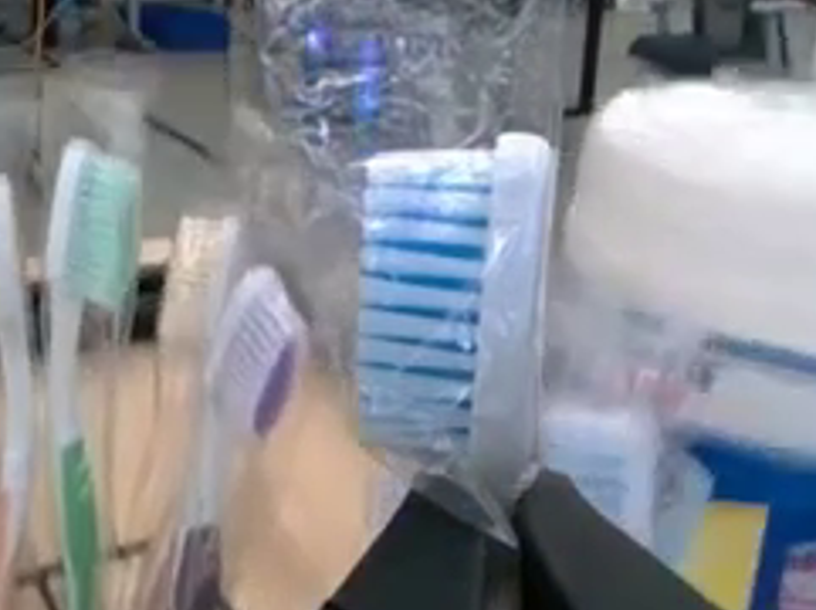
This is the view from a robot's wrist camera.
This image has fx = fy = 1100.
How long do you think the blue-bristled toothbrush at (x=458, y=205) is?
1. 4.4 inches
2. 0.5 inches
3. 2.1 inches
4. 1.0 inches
4.
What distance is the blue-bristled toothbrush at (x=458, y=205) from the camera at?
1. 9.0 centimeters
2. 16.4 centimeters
1.
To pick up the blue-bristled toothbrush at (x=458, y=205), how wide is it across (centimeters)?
1.5 centimeters
